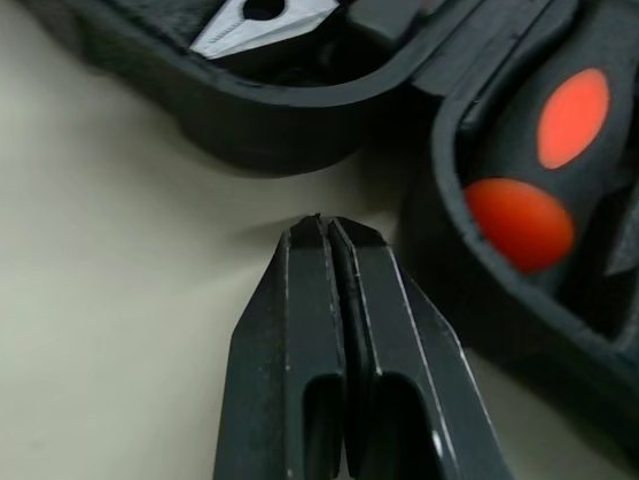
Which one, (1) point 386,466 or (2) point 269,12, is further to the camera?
(2) point 269,12

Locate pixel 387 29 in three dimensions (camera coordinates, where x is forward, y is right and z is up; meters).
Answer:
(0.091, 0.014, 0.043)

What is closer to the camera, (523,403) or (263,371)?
(263,371)

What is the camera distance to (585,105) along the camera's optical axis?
0.300ft

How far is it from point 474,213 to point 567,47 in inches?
1.88

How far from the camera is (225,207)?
102 mm

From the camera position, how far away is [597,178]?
0.286 ft

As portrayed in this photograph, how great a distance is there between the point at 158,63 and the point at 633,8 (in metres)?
0.11

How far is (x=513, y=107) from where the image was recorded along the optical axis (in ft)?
0.30

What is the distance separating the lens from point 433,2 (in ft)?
0.31

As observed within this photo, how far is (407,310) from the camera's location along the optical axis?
65mm

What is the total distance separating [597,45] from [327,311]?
3.48 inches

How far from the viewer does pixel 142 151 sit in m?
0.10

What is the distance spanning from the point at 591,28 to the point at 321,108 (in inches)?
2.79

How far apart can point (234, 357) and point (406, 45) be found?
2.74 inches

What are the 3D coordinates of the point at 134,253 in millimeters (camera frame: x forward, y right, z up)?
(93, -39, -3)

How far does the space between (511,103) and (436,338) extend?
5.7cm

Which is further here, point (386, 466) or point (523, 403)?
point (523, 403)

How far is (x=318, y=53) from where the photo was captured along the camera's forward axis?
99mm

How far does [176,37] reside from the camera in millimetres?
82

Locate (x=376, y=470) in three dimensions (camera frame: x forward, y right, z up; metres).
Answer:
(0.064, 0.008, -0.032)
